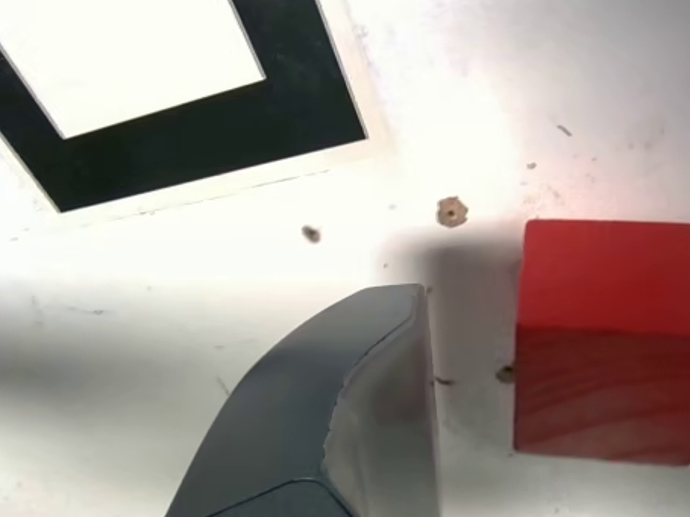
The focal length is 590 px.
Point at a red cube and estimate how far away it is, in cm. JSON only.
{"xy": [622, 328], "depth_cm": 11.0}
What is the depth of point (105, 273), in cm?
18.1
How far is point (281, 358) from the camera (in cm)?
9.6
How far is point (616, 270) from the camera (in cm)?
12.3
